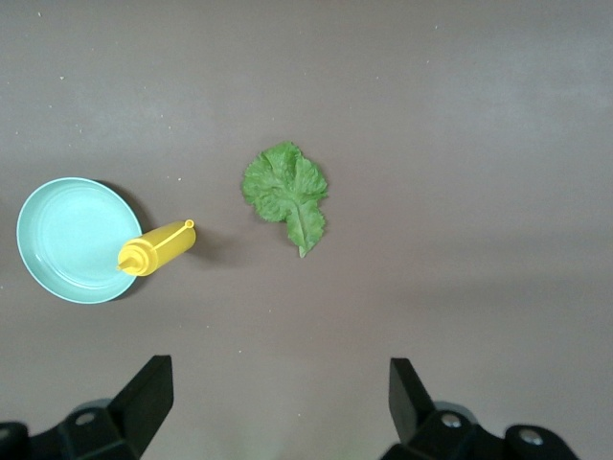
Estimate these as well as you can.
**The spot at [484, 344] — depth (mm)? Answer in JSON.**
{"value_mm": 594}

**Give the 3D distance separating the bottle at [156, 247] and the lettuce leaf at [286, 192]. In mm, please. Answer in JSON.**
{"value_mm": 198}

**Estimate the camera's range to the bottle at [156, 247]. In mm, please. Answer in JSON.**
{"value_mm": 442}

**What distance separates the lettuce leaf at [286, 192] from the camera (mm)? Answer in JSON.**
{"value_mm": 546}

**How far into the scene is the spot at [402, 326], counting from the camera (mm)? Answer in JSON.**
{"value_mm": 593}

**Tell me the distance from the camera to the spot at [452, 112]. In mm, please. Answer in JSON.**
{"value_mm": 529}

